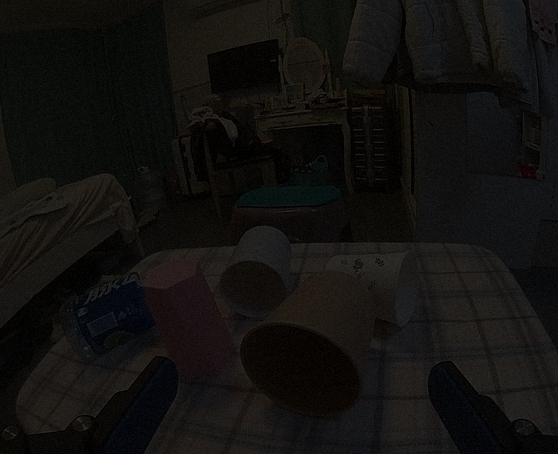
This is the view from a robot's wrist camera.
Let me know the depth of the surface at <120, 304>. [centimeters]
About 28.6 cm

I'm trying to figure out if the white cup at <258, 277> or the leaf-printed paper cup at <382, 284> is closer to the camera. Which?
The leaf-printed paper cup

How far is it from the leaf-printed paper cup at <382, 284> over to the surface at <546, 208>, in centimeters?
About 133.5 cm

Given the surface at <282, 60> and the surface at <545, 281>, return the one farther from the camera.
The surface at <282, 60>

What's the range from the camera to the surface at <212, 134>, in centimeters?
About 181.1 cm

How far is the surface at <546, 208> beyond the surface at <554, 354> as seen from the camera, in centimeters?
About 79.6 cm

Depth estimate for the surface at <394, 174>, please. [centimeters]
About 228.5 cm

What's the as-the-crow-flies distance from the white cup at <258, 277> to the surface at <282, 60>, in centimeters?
About 265.9 cm

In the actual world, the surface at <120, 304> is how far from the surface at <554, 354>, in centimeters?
About 44.3 cm

